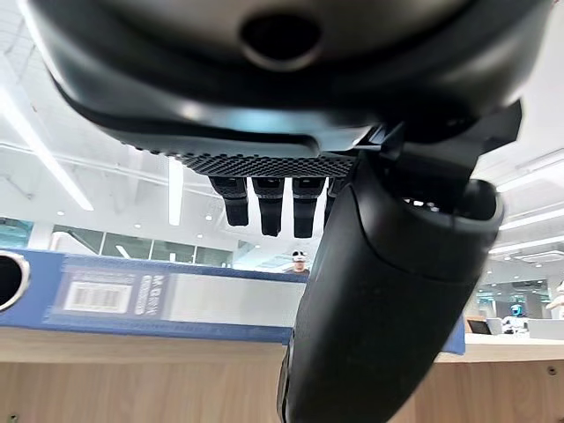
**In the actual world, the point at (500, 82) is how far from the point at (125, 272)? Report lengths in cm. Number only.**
15.4

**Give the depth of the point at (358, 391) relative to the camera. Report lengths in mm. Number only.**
72

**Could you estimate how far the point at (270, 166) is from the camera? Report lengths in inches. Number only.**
3.6

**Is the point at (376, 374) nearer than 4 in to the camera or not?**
yes

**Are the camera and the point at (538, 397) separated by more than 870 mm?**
no

